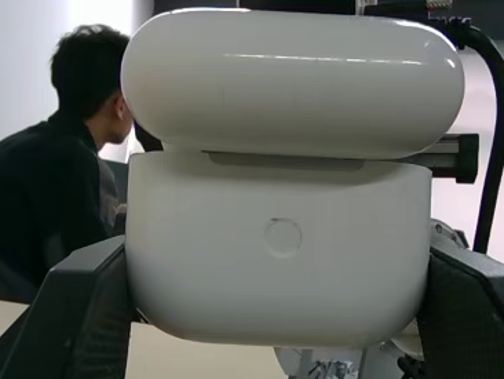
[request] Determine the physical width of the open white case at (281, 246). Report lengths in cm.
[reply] Width-wise, the open white case at (281, 246) comes in at 5.0 centimeters.
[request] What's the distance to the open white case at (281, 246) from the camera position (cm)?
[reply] The distance from the camera to the open white case at (281, 246) comes out to 8.7 centimeters.
